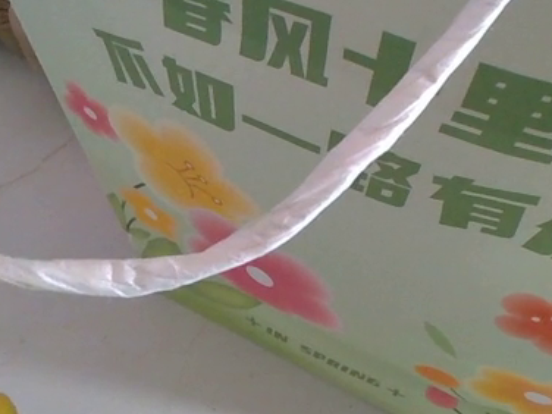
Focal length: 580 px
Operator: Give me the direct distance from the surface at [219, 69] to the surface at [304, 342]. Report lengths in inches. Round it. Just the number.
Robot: 6
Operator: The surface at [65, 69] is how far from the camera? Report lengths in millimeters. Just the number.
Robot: 178
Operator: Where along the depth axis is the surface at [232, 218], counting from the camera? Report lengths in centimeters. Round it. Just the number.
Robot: 19
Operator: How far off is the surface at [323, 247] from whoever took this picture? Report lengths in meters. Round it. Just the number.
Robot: 0.17
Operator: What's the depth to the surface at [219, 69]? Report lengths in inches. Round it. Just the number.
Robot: 5
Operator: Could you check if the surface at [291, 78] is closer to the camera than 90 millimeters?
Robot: no
